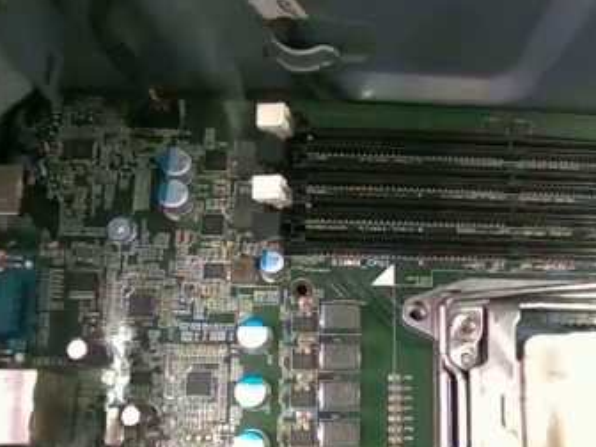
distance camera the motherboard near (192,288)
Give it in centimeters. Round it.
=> 20 centimeters
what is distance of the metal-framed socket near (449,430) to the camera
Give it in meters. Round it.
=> 0.18 meters
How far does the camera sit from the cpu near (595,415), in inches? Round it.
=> 7 inches
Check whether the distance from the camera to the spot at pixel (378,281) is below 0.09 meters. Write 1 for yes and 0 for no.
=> 0
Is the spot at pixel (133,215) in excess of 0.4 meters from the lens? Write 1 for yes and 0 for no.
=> 0
